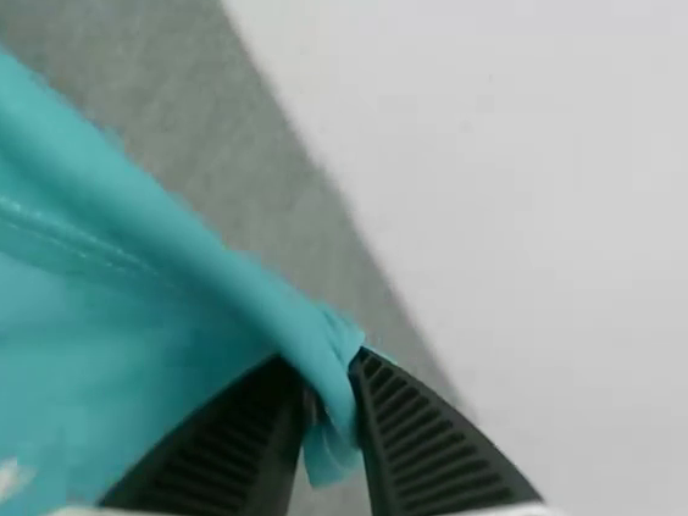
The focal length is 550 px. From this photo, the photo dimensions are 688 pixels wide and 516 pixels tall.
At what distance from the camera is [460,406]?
0.550m

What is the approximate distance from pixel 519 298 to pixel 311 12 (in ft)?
0.886

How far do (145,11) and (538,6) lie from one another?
231 millimetres

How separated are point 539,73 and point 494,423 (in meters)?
0.359

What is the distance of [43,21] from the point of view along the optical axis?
0.288m

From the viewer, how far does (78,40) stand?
0.988 ft

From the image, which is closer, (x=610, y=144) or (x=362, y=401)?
(x=362, y=401)

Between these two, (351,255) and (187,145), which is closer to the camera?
(187,145)

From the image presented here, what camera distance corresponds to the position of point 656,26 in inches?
11.37

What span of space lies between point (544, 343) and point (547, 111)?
0.206 metres

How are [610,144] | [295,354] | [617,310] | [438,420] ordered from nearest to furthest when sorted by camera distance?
1. [438,420]
2. [295,354]
3. [610,144]
4. [617,310]

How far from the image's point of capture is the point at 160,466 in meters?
0.087

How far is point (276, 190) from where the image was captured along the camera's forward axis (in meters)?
0.396

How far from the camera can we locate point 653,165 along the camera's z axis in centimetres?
33.8

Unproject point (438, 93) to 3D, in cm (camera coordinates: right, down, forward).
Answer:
(6.5, -11.4, 37.6)

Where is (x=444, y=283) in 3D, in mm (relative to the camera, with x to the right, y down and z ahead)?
(87, 22, 472)

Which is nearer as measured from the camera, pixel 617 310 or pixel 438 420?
pixel 438 420

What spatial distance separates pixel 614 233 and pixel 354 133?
0.201m

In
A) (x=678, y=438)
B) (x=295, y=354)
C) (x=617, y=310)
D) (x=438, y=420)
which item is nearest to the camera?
(x=438, y=420)

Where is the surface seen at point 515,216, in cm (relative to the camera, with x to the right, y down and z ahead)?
(12.9, -3.1, 40.7)

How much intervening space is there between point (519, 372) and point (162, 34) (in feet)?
1.292

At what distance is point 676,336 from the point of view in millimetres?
403

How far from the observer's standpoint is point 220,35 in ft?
1.231
